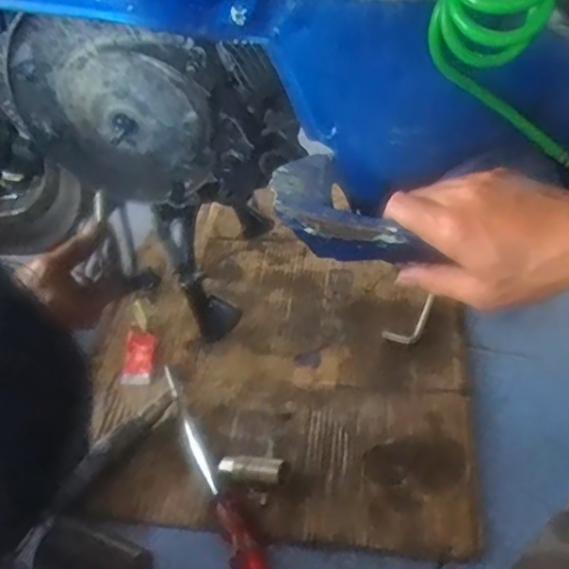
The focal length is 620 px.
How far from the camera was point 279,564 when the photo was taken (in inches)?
21.98

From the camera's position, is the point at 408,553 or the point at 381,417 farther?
the point at 381,417

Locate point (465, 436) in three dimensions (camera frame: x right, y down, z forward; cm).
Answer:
(18.5, 15.5, 62.8)

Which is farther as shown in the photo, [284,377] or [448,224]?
[284,377]

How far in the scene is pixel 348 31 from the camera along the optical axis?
1.323 feet

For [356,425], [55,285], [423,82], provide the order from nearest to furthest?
[423,82] < [55,285] < [356,425]

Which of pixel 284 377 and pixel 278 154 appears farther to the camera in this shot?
pixel 284 377

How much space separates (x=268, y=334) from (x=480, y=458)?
0.28m

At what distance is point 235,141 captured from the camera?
1.732ft

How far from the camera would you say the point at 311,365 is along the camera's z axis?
702 mm

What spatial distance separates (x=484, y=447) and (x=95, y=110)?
484mm

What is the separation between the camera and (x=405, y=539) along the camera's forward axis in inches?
22.02

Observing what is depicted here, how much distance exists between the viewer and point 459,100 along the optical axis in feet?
1.45

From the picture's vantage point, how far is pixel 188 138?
51.7 cm

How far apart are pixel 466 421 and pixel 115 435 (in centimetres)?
36.2

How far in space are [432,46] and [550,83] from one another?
0.335ft

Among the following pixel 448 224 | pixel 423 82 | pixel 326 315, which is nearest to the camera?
pixel 448 224

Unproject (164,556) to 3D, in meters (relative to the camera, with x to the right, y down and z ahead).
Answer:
(-0.112, 0.253, 0.576)

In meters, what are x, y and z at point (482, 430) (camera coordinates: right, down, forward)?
(0.204, 0.151, 0.636)

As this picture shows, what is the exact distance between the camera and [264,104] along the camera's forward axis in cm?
55.4

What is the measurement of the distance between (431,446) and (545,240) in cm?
31.7

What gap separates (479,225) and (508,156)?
0.393 feet

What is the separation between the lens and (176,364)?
0.73 meters
